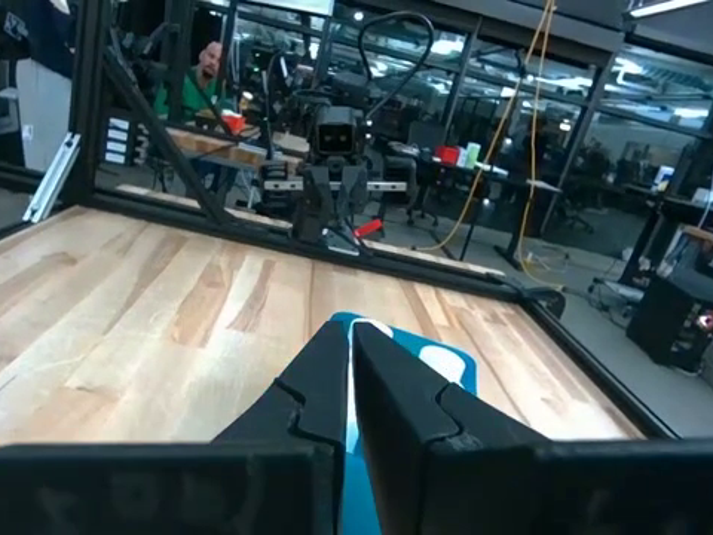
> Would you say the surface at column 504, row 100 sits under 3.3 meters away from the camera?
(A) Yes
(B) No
B
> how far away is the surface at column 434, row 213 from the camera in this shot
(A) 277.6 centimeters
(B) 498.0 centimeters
B
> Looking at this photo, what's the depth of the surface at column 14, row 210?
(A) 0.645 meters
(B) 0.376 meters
A
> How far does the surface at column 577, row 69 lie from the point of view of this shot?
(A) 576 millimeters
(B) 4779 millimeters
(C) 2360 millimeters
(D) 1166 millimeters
B
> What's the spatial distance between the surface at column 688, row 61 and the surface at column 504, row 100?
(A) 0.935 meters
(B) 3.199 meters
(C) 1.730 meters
C
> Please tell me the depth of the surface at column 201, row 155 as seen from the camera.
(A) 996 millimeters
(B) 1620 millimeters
B
